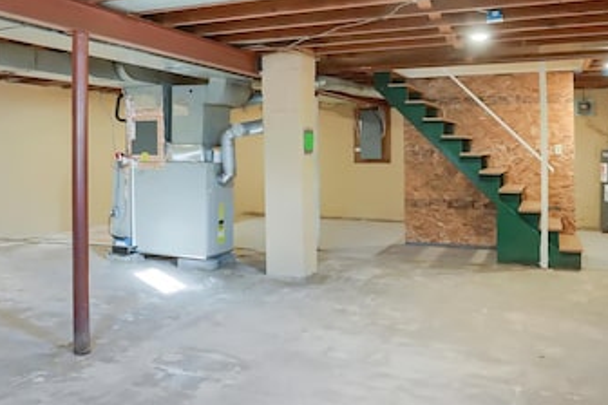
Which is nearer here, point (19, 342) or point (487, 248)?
point (19, 342)

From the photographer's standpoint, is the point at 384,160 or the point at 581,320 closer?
the point at 581,320

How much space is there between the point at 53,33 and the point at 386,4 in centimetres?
217

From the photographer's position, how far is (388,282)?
5.43 m

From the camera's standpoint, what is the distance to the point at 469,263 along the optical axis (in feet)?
20.8

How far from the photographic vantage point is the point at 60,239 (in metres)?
8.11

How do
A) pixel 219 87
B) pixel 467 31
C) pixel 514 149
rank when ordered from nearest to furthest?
pixel 467 31
pixel 219 87
pixel 514 149

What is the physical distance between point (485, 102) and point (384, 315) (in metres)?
3.85

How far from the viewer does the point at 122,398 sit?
301cm

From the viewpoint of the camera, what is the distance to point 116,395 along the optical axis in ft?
10.0

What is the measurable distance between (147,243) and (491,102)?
4.38m

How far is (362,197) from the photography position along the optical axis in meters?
10.2

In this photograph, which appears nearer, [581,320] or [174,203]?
[581,320]

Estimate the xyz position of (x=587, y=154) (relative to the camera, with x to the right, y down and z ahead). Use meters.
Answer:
(4.14, -0.72, 8.66)

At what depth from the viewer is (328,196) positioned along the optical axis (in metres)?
10.4

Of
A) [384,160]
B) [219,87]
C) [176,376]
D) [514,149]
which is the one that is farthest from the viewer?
[384,160]

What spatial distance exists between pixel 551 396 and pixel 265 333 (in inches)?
70.2

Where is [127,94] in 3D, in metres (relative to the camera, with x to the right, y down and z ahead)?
(-1.96, -1.20, 6.46)

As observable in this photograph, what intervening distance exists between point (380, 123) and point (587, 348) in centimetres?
651

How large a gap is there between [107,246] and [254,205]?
3.92 m

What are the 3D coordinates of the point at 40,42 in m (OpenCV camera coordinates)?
(-1.81, -1.10, 3.96)

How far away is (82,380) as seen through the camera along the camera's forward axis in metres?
3.25

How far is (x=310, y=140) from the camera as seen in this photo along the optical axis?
5762 mm
